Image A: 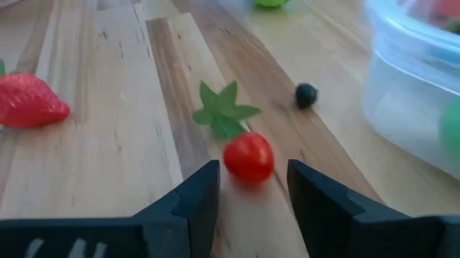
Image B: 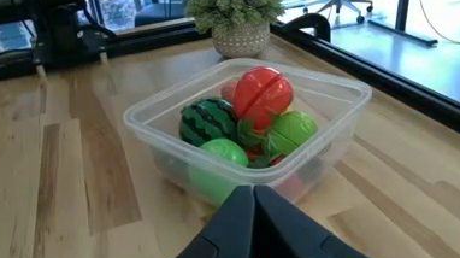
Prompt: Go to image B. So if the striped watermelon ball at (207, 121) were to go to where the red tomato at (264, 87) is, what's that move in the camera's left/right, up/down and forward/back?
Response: 5 centimeters to the right / 3 centimeters up / 1 centimeter back.

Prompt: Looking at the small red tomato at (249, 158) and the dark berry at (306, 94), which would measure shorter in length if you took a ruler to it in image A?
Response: The dark berry.

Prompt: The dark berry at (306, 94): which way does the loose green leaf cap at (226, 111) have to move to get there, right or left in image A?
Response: Right.

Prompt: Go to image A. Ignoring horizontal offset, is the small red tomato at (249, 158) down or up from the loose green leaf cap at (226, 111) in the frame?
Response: Down.

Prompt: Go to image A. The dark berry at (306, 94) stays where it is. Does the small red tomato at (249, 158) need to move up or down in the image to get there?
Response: Up.

